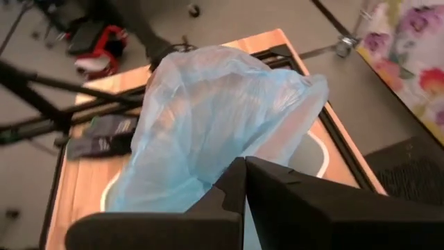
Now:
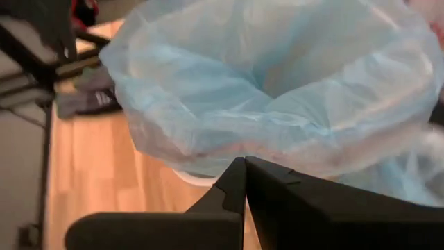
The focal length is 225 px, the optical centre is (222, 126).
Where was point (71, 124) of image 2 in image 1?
[77, 165]
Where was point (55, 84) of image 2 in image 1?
[71, 127]
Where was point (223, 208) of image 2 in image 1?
on the gripper
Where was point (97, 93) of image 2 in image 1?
[100, 139]
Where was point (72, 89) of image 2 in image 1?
[81, 134]
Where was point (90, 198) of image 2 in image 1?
hidden
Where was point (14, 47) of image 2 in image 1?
[40, 102]
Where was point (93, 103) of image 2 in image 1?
[96, 147]
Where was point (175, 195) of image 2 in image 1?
hidden
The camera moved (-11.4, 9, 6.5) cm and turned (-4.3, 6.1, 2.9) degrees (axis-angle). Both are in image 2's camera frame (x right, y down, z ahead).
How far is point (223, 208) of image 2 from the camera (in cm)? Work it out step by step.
In image 1: it moves with the camera, so can't triangulate
Depth ≈ 6.1 cm
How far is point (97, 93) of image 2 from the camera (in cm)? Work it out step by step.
In image 1: (100, 139)
Lens distortion: small
Corrected for the turn = (100, 139) rotated by (4.3, -6.1, -2.9) degrees = (68, 130)
Parallax in y = 130 - 93 = 37 px
Pixels from centre = 130 - 126 = 4 px
Depth = (focal length * move down - pixels from centre * move ahead) / parallax = (225 * 9 - 4 * 6.5) / 37 = (2025 - 26) / 37 = 1999 / 37 = 54.0 cm
